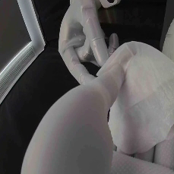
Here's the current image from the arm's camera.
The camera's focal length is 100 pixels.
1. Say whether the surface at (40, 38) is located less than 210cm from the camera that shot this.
Yes.
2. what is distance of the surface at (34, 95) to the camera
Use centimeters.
91.2cm from the camera.
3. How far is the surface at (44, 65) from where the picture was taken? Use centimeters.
The depth is 115.5cm.
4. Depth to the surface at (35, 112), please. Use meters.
0.789m.
